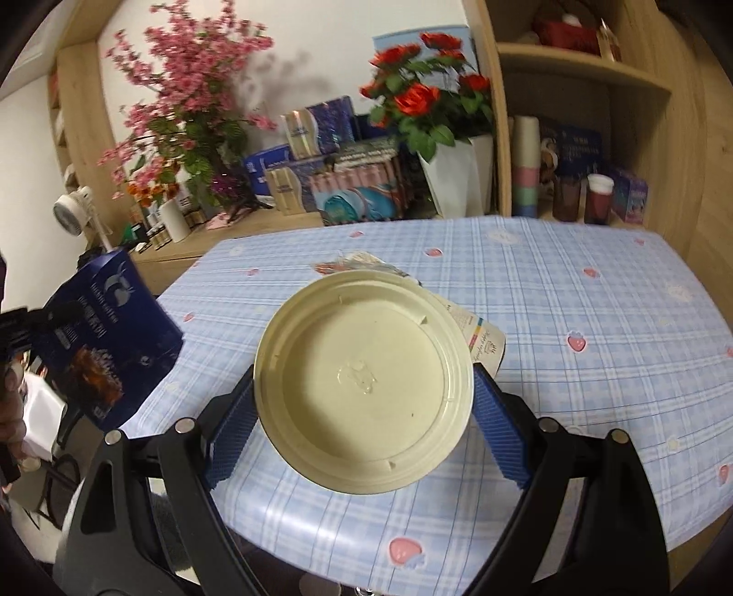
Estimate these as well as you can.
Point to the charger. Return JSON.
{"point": null}

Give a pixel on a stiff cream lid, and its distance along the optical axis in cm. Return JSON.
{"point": [364, 383], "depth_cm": 11}

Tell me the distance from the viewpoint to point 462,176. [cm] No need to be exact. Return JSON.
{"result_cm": 51}

